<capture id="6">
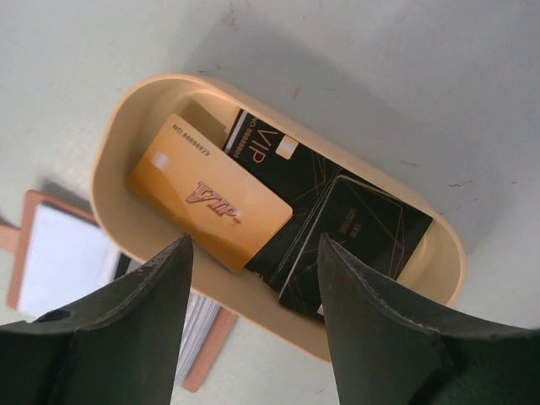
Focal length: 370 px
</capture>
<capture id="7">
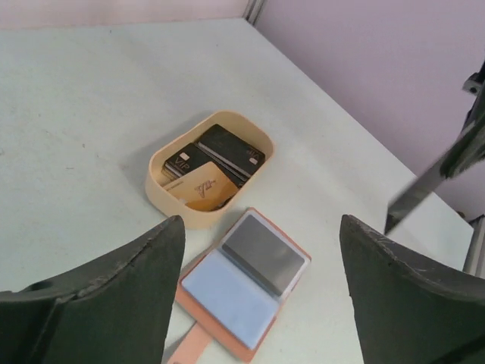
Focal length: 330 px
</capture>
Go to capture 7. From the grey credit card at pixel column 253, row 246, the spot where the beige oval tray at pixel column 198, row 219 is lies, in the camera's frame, 5.9cm left, 3.4cm up and 2.1cm back.
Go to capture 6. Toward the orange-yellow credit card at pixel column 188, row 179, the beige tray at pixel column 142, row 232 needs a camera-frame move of 2.7cm right, 3.0cm up and 0.1cm back.
